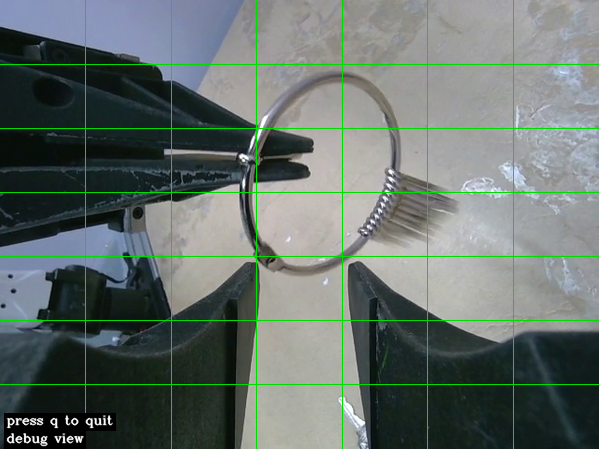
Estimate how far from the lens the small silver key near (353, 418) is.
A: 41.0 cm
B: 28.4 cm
B

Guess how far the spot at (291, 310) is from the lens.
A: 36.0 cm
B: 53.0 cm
A

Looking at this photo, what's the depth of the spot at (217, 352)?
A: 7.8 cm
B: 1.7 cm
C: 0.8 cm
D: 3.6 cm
A

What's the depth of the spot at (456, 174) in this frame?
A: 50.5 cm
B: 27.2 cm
B

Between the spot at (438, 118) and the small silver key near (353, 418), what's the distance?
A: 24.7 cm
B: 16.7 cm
A

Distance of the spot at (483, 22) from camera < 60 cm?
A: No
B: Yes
B

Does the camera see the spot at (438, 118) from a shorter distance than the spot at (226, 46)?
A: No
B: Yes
B

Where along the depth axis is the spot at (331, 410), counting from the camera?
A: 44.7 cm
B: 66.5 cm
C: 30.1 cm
C

